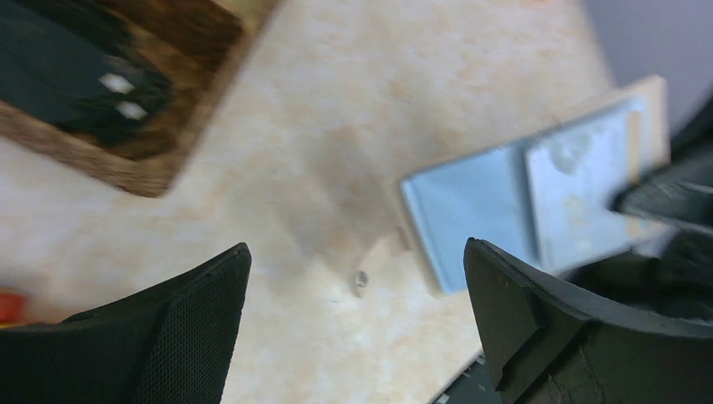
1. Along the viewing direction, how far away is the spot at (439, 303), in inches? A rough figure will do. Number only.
14
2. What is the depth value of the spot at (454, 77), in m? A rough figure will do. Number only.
0.41
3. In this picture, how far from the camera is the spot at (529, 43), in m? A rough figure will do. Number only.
0.49
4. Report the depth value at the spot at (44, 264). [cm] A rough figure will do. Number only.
22
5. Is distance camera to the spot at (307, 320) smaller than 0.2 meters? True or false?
false
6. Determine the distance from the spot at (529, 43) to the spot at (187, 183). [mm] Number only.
464
